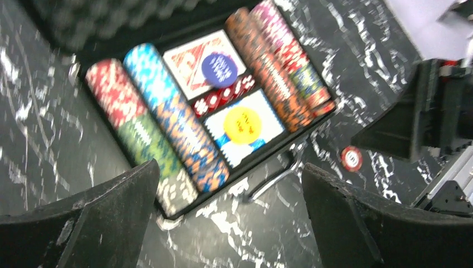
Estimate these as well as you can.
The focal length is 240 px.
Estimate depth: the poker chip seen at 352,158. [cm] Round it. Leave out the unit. 39
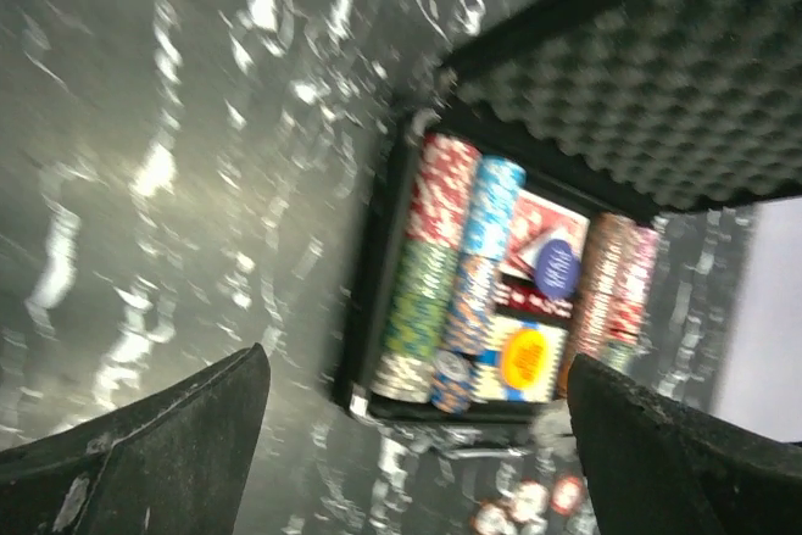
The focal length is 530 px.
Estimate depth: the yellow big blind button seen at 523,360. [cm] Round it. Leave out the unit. 42
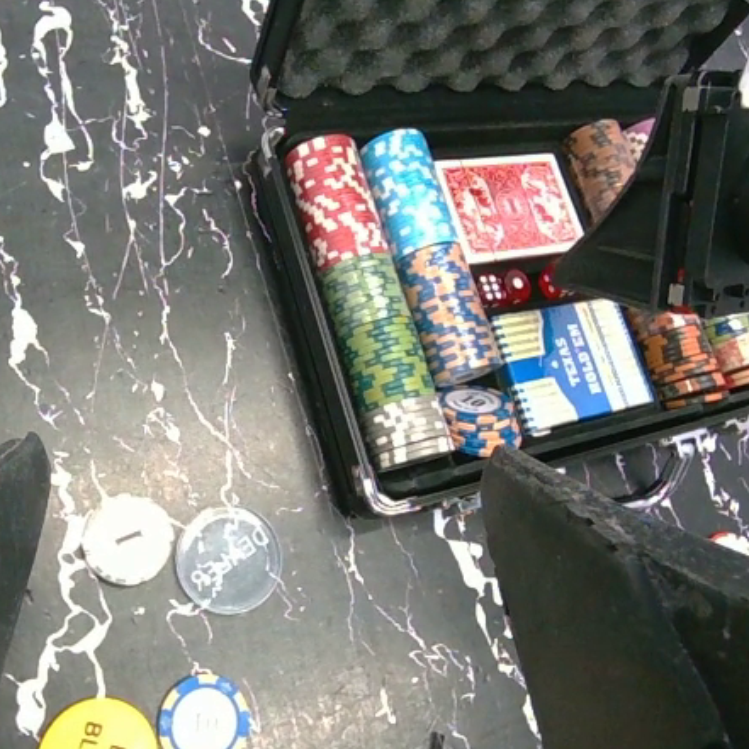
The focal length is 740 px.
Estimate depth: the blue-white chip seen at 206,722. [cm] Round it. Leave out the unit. 32
